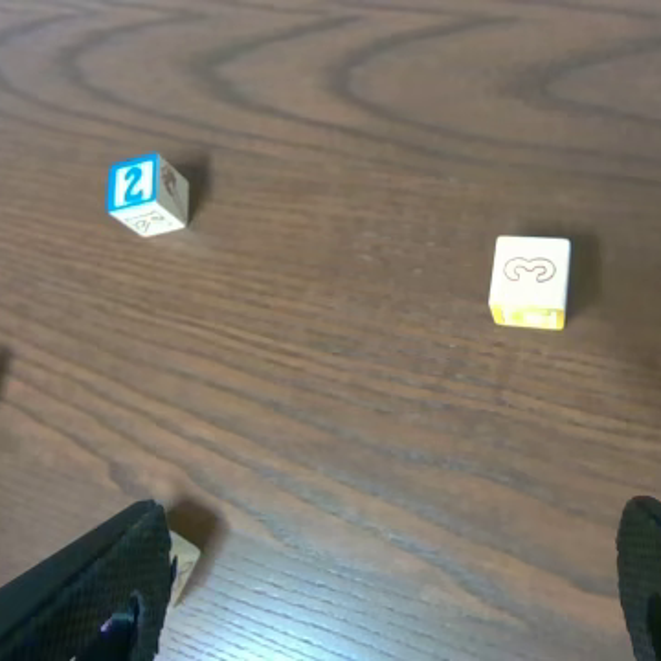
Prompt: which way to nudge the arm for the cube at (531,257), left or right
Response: right

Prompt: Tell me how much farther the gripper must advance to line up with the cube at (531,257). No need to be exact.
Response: 0.16 m

